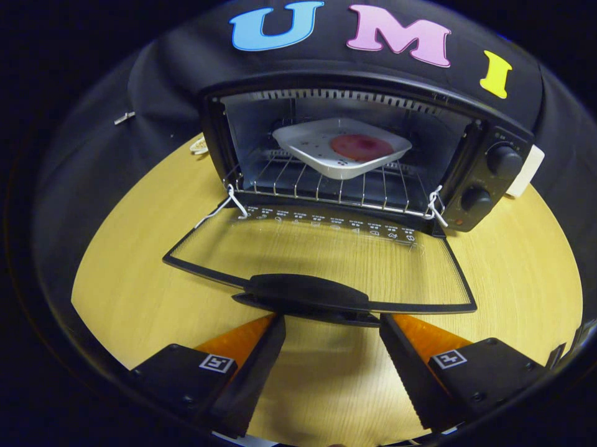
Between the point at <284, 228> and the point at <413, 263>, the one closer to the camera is the point at <413, 263>.
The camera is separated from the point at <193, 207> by 29 centimeters.
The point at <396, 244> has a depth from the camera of 22 centimeters.
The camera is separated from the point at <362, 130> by 27 centimeters.
